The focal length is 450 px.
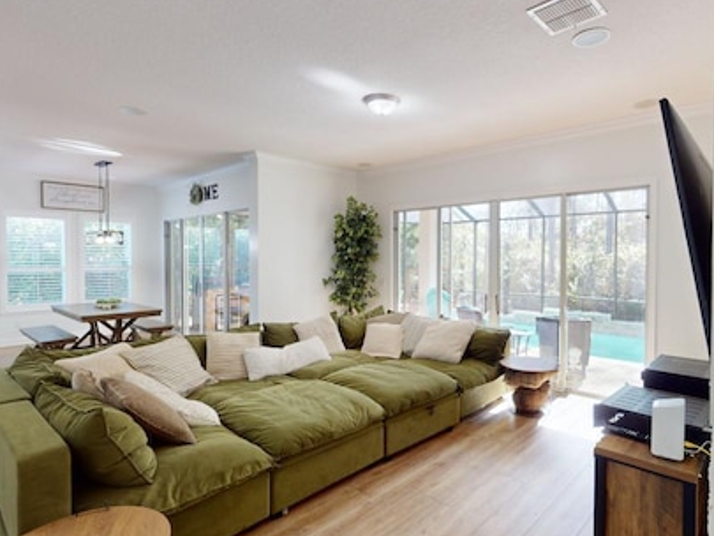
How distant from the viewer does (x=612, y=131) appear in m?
3.75

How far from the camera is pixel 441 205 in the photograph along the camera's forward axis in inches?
207

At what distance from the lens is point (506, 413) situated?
380 centimetres

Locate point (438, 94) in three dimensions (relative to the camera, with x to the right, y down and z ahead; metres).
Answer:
(0.62, -1.28, 3.22)

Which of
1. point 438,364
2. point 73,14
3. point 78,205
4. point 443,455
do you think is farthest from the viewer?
point 78,205

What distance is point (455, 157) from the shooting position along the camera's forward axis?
507 cm

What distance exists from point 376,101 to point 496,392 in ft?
8.92

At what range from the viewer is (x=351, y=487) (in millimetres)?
2726

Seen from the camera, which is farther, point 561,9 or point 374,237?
point 374,237

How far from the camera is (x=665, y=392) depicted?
1538mm

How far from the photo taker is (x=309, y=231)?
5795 millimetres

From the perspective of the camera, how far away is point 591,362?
13.6 ft

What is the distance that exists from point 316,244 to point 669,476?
5012 mm

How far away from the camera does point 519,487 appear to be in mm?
2590

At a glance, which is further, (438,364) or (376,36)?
(438,364)

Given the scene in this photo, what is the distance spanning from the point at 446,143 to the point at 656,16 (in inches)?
103

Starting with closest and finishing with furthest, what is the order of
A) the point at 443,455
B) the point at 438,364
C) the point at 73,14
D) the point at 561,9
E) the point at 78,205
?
the point at 561,9 → the point at 73,14 → the point at 443,455 → the point at 438,364 → the point at 78,205

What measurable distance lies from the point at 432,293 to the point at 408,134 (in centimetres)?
205

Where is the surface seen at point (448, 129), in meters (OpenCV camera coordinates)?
(0.88, -1.30, 4.10)

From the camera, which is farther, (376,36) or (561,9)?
(376,36)

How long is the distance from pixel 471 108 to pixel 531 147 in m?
1.23

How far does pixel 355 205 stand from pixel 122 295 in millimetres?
4634

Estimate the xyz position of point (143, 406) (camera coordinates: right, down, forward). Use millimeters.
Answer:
(-992, 660, 2282)
